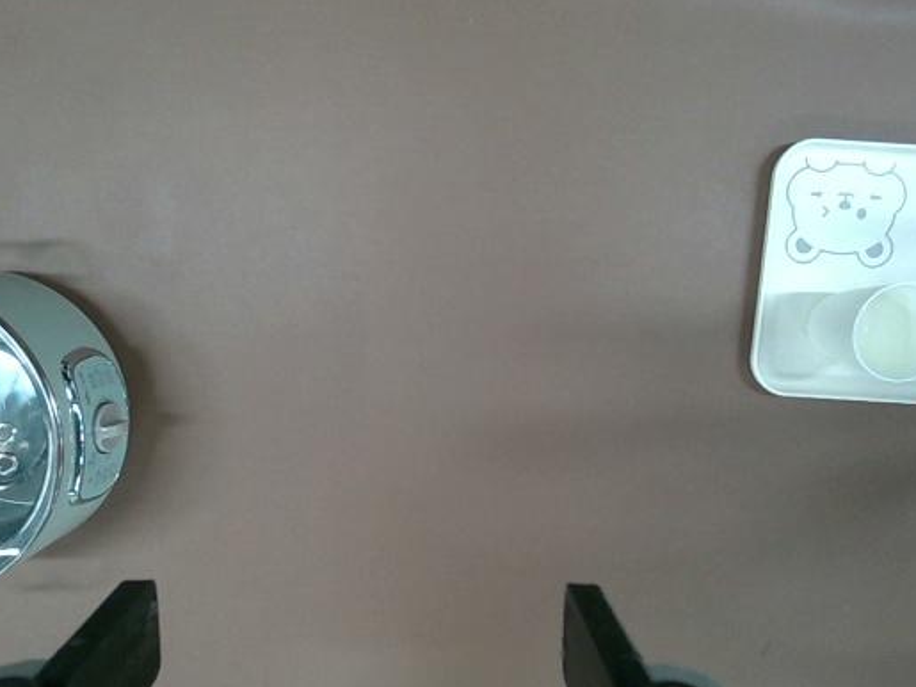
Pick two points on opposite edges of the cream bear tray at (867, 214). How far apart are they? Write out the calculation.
Real size ≈ 22.3 cm
Opposite edges: (857, 400), (873, 142)
Apparent size = √((873 − 857)² + (400 − 142)²) = 258 px
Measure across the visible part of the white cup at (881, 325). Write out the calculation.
Real size ≈ 7.1 cm
Opposite edges: (881, 287), (881, 379)
Apparent size = 379 − 287 = 92 px
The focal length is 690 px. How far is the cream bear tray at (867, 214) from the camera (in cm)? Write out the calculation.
Distance from the camera = focal length × real size / apparent size = 690 × 22.3 / 258 = 59.6 cm
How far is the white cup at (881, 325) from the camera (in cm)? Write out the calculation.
Distance from the camera = focal length × real size / apparent size = 690 × 7.1 / 92 = 53.2 cm
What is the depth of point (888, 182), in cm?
59.0
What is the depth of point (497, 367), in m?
0.617
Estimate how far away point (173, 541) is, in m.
0.641
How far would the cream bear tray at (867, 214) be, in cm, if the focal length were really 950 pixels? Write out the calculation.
Distance from the camera = focal length × real size / apparent size = 950 × 22.3 / 258 = 82.1 cm
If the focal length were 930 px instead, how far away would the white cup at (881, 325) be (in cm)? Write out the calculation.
Distance from the camera = focal length × real size / apparent size = 930 × 7.1 / 92 = 71.8 cm
